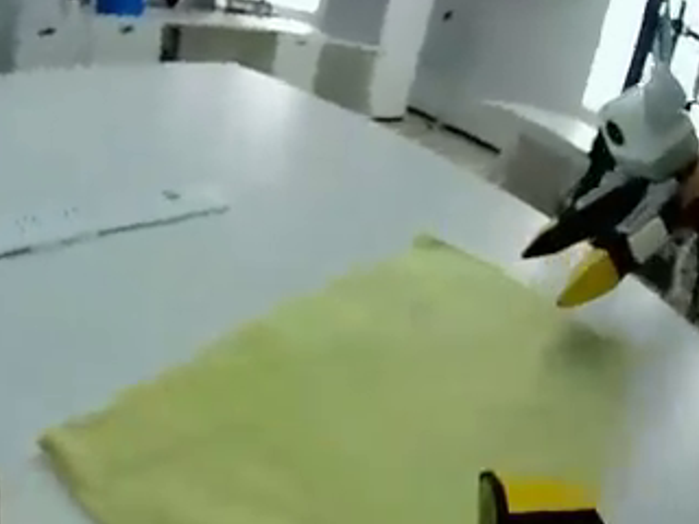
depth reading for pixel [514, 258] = 47.0cm
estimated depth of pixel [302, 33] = 288.9cm
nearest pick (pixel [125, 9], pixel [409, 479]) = Pixel [409, 479]
